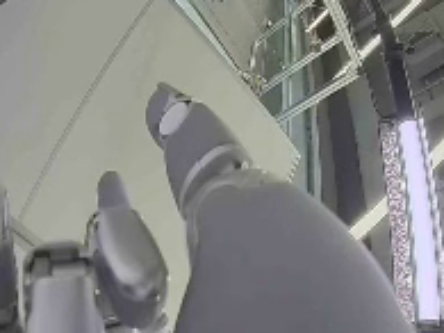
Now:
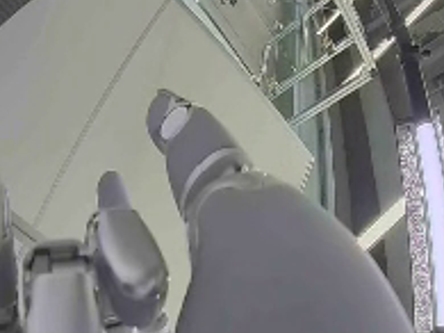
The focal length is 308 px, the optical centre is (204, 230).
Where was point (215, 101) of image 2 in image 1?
[207, 96]
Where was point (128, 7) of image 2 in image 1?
[115, 1]
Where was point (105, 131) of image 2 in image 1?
[91, 125]
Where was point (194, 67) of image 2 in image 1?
[181, 62]
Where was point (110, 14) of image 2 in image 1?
[97, 8]
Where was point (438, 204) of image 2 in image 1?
[420, 200]
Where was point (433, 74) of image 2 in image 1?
[420, 73]
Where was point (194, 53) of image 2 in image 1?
[181, 48]
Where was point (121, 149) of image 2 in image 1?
[108, 142]
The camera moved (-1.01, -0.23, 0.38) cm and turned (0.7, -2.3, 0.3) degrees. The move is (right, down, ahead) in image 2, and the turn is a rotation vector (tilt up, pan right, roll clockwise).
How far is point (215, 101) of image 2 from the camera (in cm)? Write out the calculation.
In image 1: (207, 96)
Lens distortion: too large to triangulate
Depth by eye ≈ 129.3 cm
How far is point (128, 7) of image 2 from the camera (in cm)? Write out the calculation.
In image 1: (115, 1)
Lens distortion: too large to triangulate
Depth by eye ≈ 112.5 cm
